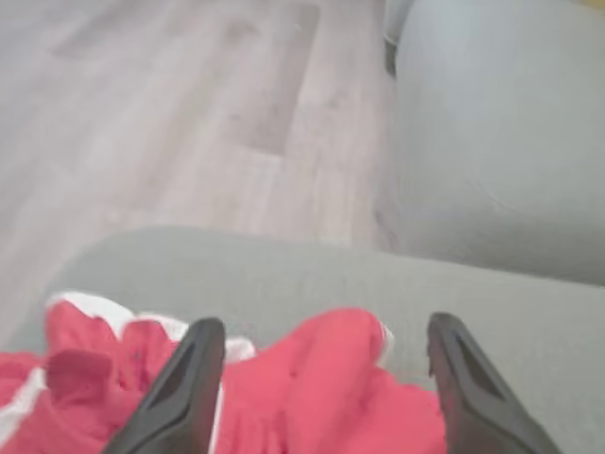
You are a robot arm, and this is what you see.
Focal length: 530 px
Distance of the point at (222, 199) from the lens (millimeters)? Leave out the unit.
1152
Distance of the point at (425, 197) from the lens (millimeters)? Leave out the unit.
802
Distance of the point at (139, 160) from the lens (millimeters)? Leave out the unit.
1227
